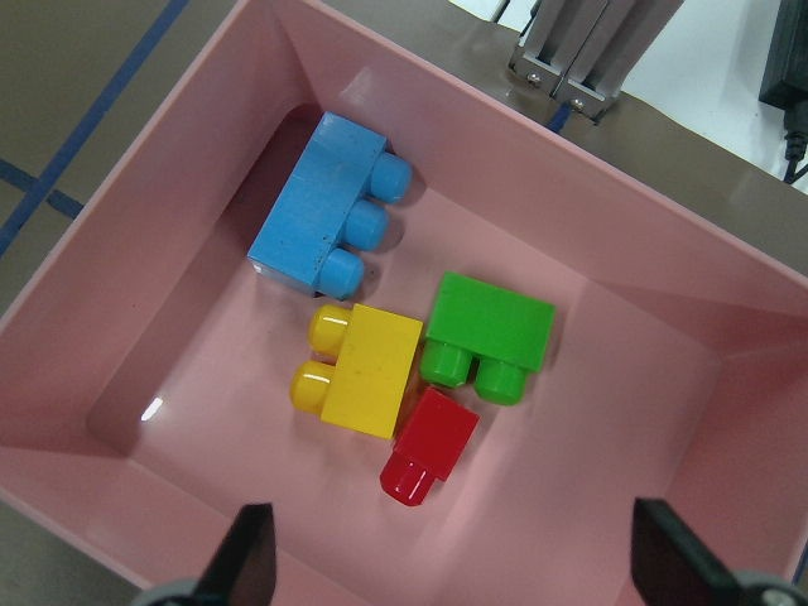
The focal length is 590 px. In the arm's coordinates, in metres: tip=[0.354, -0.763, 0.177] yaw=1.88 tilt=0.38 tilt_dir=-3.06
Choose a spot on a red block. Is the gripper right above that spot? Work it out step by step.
Red block: at (427, 448)
Going straight down, the gripper lands at: (408, 488)
Gap right in the image ≈ 0.011 m
Gap up in the image ≈ 0.020 m
Image right, in the arm's axes = (cos(yaw), sin(yaw)) = (cos(1.88), sin(1.88)) = (-0.304, 0.953)
Image up, in the arm's axes = (-sin(yaw), cos(yaw)) = (-0.953, -0.304)
Move = gap right × image right + gap up × image up = 0.011 × (-0.304, 0.953) + 0.020 × (-0.953, -0.304) = (-0.022, 0.004) m
New position = tip + move = (0.354, -0.763) + (-0.022, 0.004) = (0.332, -0.759) m
Distance to move = √((-0.022)² + 0.004²) = 0.022 m
Lined up (within 0.02 m)? 0.022 ≥ 0.02, so no
